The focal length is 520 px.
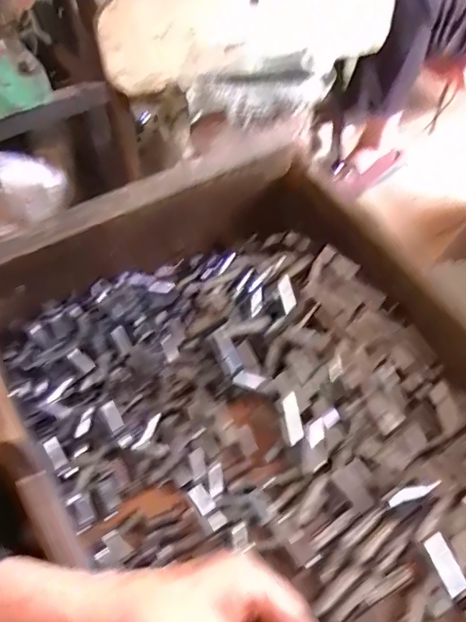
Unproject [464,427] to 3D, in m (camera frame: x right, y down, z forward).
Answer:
(0.171, 0.087, 0.387)

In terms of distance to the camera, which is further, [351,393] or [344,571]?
[351,393]

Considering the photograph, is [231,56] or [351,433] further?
[231,56]

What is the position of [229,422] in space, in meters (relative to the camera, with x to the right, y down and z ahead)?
(-0.003, 0.089, 0.422)

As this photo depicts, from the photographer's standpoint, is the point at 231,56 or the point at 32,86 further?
the point at 231,56

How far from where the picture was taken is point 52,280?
1.408 ft

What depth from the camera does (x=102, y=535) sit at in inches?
14.97

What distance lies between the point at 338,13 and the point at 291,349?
777 millimetres

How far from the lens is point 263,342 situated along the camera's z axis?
445mm

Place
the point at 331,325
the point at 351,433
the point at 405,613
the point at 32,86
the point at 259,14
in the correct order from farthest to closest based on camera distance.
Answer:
1. the point at 259,14
2. the point at 32,86
3. the point at 331,325
4. the point at 351,433
5. the point at 405,613

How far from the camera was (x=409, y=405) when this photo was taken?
40.3cm

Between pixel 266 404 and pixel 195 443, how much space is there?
0.065 metres

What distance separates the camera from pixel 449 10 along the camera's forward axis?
1.113 meters

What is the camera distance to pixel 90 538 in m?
0.379

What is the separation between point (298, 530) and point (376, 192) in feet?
3.502

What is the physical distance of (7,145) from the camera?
872 mm

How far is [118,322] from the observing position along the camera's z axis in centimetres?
43.5

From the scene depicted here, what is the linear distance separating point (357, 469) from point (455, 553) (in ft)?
0.275

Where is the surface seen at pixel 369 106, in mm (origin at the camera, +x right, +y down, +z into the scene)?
(329, -491, 1254)

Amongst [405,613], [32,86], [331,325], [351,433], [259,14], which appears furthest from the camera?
[259,14]

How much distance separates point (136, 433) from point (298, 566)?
0.154 meters

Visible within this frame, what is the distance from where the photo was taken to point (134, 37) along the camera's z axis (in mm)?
852

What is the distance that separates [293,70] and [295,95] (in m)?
0.049
